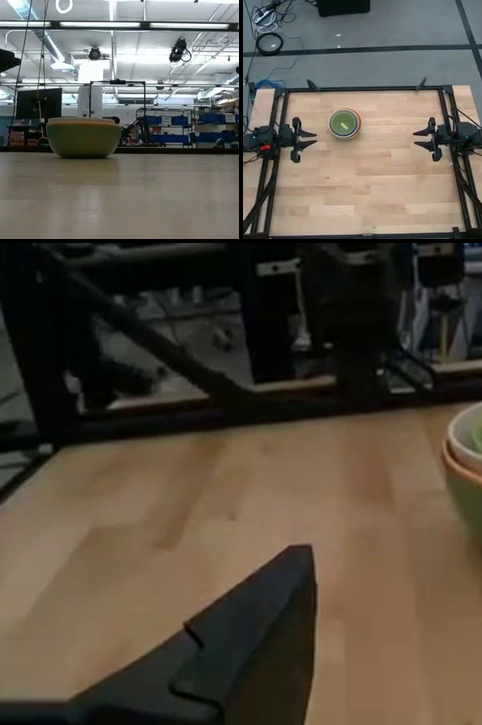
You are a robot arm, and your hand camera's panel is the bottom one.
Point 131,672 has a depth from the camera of 69mm.
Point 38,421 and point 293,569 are 724mm apart.
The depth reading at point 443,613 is 364mm.
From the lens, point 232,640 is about 73mm away.
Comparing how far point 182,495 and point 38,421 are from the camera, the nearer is point 182,495.
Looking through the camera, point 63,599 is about 460mm away.
